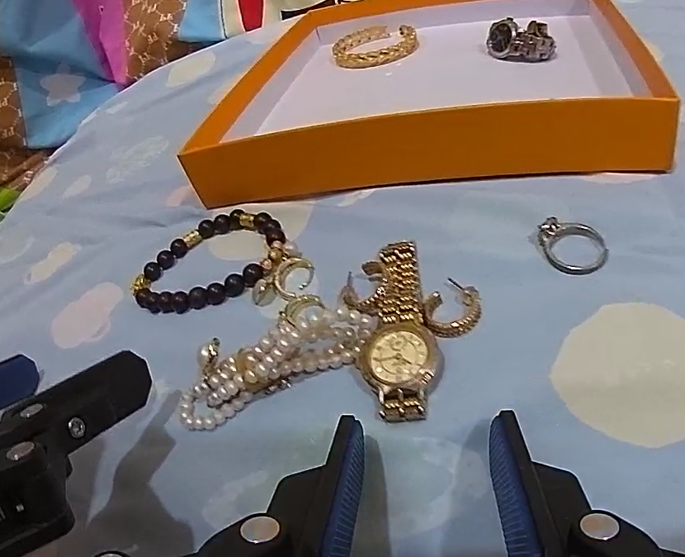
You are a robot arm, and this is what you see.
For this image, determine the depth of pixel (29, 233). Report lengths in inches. 12.7 inches
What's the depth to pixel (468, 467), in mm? 119 millimeters
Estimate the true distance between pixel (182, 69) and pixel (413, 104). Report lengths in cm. 28.6 centimeters
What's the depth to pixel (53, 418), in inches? 4.4 inches
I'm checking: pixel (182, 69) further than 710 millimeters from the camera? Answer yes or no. no
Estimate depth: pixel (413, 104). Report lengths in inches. 10.2 inches
